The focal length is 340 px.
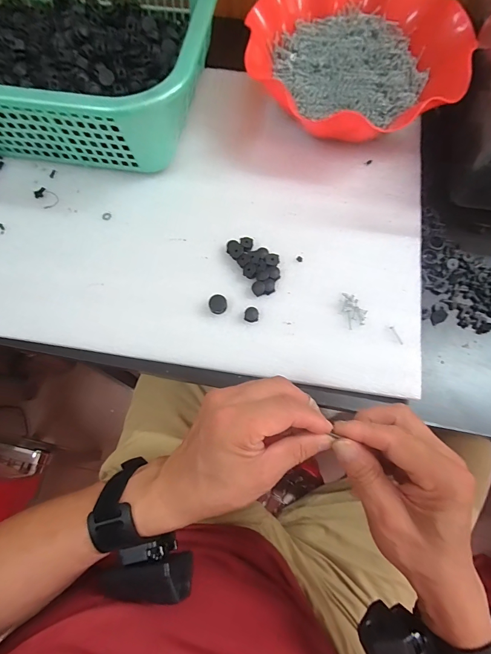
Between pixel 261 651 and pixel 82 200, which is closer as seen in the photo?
pixel 261 651

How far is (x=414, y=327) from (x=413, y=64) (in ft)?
1.019

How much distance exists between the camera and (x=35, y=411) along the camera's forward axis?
3.333 ft

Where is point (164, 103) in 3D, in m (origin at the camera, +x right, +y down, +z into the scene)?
(-0.068, -0.186, 0.295)

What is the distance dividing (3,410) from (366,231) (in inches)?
43.74

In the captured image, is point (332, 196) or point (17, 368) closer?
point (332, 196)

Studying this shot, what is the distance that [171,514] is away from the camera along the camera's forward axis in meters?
0.228

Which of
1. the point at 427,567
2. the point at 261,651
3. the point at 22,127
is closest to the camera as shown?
the point at 427,567

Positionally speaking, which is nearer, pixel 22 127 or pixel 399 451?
pixel 399 451

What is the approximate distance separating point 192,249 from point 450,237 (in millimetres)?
269

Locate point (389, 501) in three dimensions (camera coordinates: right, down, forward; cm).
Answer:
(9.4, 11.5, 21.8)

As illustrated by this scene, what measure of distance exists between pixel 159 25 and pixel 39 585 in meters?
0.593

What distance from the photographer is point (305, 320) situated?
323mm

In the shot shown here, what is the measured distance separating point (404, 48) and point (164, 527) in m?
0.546

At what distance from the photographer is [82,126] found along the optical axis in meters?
0.317

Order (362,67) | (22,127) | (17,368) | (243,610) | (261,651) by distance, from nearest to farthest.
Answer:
(261,651) < (243,610) < (22,127) < (362,67) < (17,368)

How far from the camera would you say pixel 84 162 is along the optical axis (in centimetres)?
37.2

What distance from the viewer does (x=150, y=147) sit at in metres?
0.346

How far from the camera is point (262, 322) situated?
0.324 m

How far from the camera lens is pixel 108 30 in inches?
16.40

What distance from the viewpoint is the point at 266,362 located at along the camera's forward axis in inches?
12.35

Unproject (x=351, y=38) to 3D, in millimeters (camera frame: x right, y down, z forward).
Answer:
(121, -331, 412)

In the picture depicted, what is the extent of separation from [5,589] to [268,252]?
352 mm
